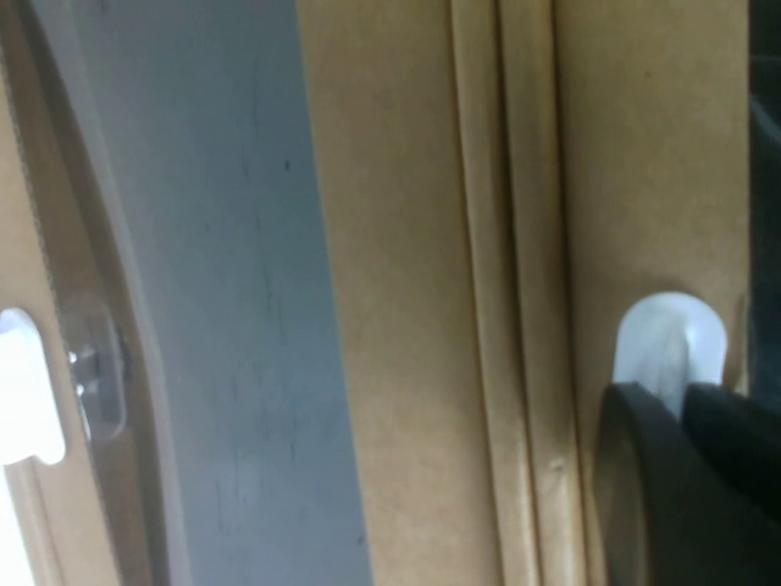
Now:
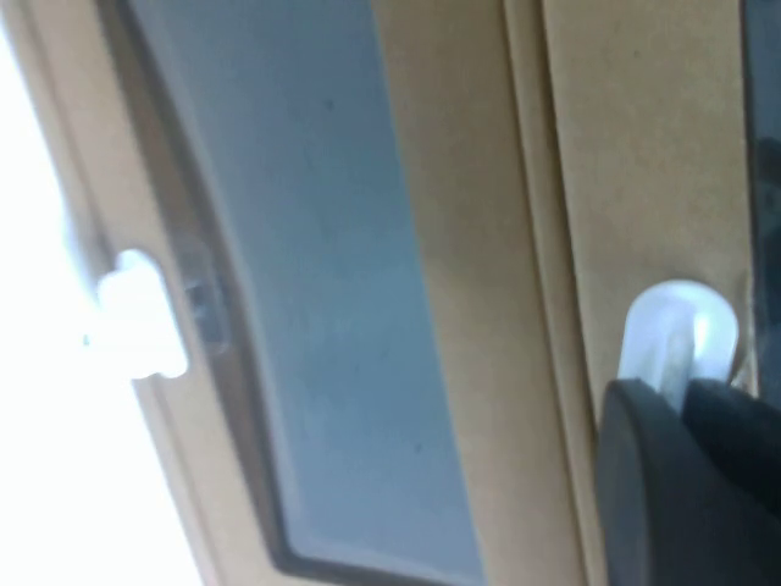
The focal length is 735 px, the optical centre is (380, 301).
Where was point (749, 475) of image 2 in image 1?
on the gripper
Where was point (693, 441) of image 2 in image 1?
on the gripper
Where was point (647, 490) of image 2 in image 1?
on the gripper
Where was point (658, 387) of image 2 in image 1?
moved
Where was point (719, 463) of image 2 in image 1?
on the gripper
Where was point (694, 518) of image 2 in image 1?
on the gripper
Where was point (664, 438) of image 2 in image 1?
on the gripper
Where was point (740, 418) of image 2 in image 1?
on the gripper
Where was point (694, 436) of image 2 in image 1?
on the gripper
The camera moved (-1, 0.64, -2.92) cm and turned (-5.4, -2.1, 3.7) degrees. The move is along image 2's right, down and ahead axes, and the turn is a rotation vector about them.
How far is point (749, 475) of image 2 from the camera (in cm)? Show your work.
In image 1: it moves with the camera, so can't triangulate
Depth: about 9.0 cm
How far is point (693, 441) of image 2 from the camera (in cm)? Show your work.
In image 1: it moves with the camera, so can't triangulate
Depth: about 9.4 cm
